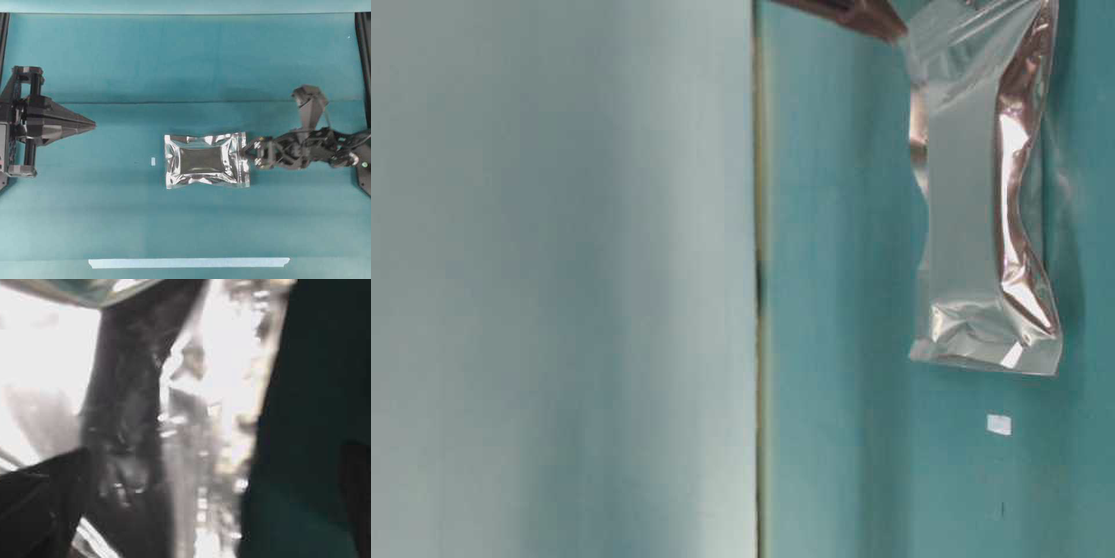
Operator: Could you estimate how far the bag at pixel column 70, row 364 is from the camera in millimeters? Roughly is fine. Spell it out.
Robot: Two hundred twenty-seven millimetres.
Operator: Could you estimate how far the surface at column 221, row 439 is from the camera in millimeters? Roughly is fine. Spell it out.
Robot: One hundred ninety-five millimetres.
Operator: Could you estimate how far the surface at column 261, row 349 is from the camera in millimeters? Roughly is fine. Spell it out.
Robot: One hundred eighty-three millimetres.
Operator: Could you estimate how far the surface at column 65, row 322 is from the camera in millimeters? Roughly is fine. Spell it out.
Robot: Two hundred twenty-six millimetres.
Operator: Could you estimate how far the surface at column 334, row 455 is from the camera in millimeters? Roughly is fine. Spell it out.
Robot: One hundred seventy-four millimetres.
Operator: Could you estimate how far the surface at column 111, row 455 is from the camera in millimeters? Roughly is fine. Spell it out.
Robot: Two hundred twenty-one millimetres.
